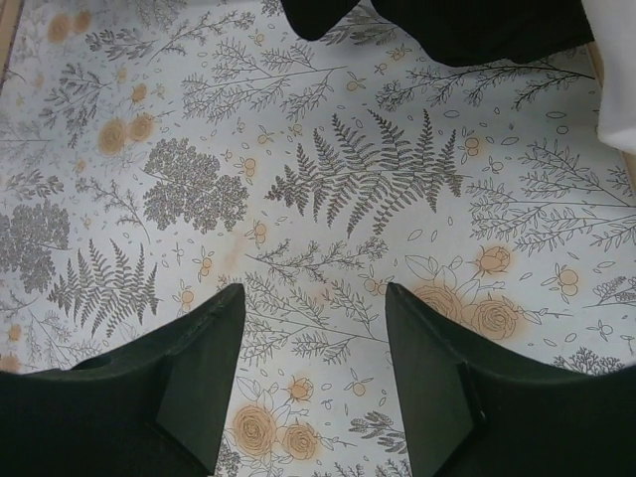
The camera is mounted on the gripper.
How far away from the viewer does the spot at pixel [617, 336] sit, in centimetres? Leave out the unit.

23.2

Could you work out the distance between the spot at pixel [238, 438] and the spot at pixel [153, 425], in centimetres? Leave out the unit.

28.5

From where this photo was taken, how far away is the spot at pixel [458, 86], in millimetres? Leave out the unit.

283

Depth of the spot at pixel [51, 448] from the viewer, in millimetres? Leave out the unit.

48

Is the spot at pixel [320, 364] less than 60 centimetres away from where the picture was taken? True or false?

True.

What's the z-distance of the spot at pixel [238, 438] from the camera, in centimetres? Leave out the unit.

32.0

